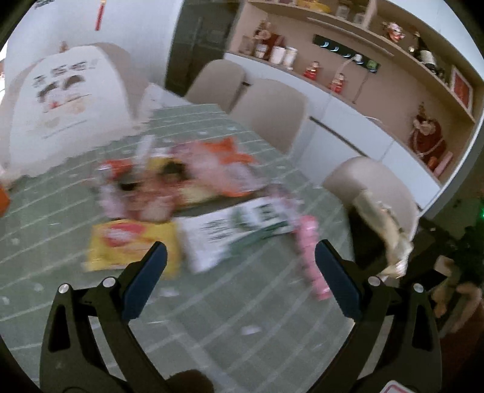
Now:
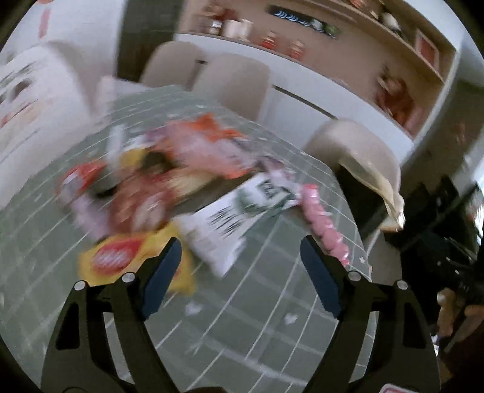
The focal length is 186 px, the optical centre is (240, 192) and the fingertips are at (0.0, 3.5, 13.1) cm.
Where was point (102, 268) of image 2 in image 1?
[109, 240]
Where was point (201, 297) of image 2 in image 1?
[177, 285]
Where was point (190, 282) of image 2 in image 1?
[171, 271]
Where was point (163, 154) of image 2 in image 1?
[182, 165]
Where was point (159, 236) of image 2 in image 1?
[160, 228]
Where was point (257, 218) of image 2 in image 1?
[245, 234]
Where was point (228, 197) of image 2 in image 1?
[225, 211]
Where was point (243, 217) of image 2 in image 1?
[233, 230]
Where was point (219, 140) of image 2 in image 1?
[232, 163]
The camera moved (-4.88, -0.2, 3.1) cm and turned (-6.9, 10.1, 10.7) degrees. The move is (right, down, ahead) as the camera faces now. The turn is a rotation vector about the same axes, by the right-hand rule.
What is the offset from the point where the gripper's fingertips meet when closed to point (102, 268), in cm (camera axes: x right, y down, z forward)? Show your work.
Match in image 1: (109, 240)
Lens distortion: too large to triangulate
Depth by eye ~ 12.6 cm
Right of the camera ~ -12.8 cm
Down from the camera ~ 7.0 cm
Offset = (right, down, depth) - fingertips = (-12.8, 7.0, 12.6) - (0.0, 3.5, 13.1) = (-12.8, 3.5, -0.5) cm
Between the fingers? no
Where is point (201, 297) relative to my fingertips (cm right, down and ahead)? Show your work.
Match in image 1: (177, 285)
Lens distortion: noticeable, but triangulation still works here
Without the rotation = (177, 285) rotated by (6.9, -10.1, -10.7) degrees = (160, 277)
Disparity in x = 160 - 201 = -41 px
Pixels from centre = 160 - 240 = -80 px
Depth = (focal length * move right - pixels from centre * move ahead) / disparity = (186 * (-4.88) - (-80) * 3.1) / (-41) = (-907.68 - (-248)) / (-41) = -659.68 / (-41) = 16.1 cm
Right of the camera ~ -3.8 cm
Down from the camera ~ 10.4 cm
Offset = (right, down, depth) - fingertips = (-3.8, 10.4, 16.1) - (0.0, 3.5, 13.1) = (-3.8, 6.9, 3.0) cm
Between the fingers? no
